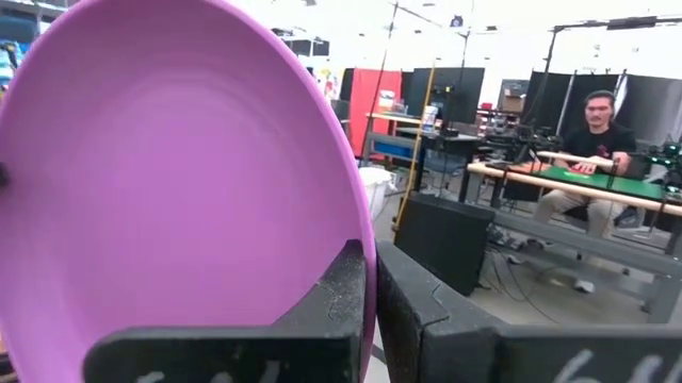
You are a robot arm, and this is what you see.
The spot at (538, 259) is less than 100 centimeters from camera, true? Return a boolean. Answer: false
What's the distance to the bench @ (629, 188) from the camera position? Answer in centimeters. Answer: roughly 204.9 centimeters
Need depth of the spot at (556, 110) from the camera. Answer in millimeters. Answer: roughly 4128 millimeters
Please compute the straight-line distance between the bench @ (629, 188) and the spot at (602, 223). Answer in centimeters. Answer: roughly 43.4 centimeters
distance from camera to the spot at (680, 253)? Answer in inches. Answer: roughly 74.7 inches
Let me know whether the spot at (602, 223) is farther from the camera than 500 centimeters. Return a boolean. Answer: false
